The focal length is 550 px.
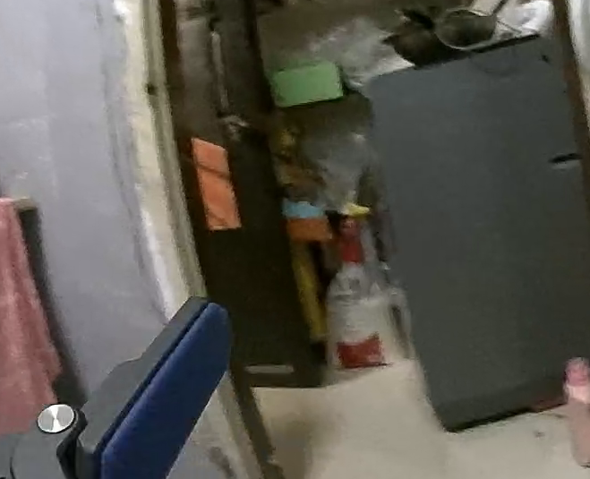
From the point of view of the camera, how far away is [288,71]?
188.7cm

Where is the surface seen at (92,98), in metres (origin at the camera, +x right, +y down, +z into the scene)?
(-0.337, -0.208, 0.832)

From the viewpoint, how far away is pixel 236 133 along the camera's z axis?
1.625 meters

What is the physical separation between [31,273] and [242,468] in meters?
0.485

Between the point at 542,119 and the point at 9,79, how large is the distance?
106.9 cm

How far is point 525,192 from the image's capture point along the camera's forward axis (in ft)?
3.621

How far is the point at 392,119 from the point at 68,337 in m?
0.772

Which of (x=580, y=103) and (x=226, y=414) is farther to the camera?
(x=226, y=414)

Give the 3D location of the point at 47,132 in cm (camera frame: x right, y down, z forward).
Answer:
(-42.7, -15.5, 85.1)

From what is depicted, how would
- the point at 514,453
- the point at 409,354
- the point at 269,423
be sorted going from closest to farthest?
the point at 514,453 → the point at 269,423 → the point at 409,354

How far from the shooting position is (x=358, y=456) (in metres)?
1.273

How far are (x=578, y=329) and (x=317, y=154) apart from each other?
3.752 ft

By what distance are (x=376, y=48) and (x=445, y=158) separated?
0.913 metres

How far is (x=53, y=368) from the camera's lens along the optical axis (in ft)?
2.735

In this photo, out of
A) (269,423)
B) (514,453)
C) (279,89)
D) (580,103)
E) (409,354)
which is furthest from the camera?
(279,89)

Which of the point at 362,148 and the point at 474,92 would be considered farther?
the point at 362,148

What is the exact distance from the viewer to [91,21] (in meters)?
0.811

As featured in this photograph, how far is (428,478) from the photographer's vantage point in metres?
1.102

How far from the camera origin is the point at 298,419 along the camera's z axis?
1.525m

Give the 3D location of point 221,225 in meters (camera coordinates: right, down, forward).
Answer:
(-0.226, -0.039, 1.683)

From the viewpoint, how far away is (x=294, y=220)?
67.51 inches

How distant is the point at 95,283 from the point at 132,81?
328 millimetres

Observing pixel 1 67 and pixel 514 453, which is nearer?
pixel 1 67
